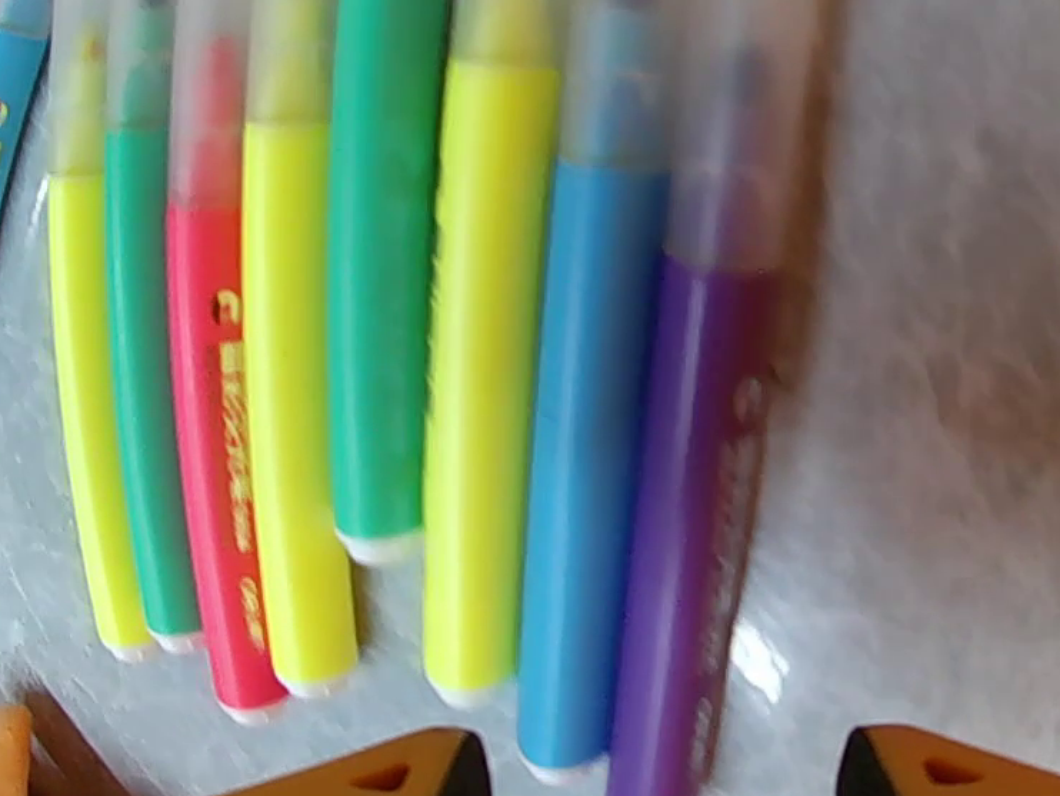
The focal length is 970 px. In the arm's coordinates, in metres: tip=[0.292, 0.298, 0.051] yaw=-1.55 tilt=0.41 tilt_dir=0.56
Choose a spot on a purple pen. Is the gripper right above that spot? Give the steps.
Purple pen: at (702, 482)
Where the gripper would land: (711, 592)
Gap right in the image ≈ -0.002 m
Gap up in the image ≈ 0.016 m
Image right, in the arm's axes = (cos(yaw), sin(yaw)) = (cos(-1.55), sin(-1.55)) = (0.021, -1.000)
Image up, in the arm's axes = (-sin(yaw), cos(yaw)) = (1.000, 0.021)
Move = gap right * image right + gap up * image up = -0.002 * (0.021, -1.000) + 0.016 * (1.000, 0.021) = (0.016, 0.002) m
Goal = tip + move = (0.292, 0.298) + (0.016, 0.002) = (0.308, 0.300) m
Length of the move = sqrt(0.016^2 + 0.002^2) = 0.016 m
Lined up (within 0.02 m)? 0.016 < 0.02, so yes
